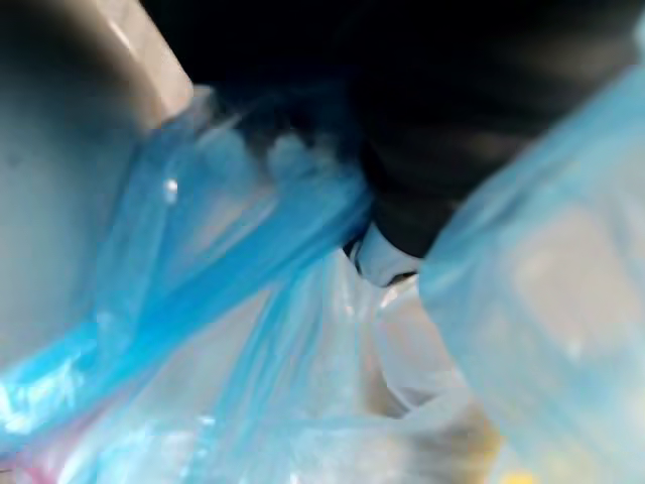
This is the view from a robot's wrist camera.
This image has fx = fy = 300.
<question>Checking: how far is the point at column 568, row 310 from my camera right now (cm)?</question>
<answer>Roughly 10.3 centimeters.</answer>
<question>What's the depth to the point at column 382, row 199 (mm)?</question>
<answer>Roughly 64 millimeters.</answer>
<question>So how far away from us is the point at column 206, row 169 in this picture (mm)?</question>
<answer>Roughly 91 millimeters.</answer>
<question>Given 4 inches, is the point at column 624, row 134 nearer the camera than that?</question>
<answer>Yes.</answer>
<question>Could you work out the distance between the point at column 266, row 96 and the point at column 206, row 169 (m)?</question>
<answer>Roughly 0.031 meters.</answer>
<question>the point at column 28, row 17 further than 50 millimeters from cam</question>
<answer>Yes.</answer>
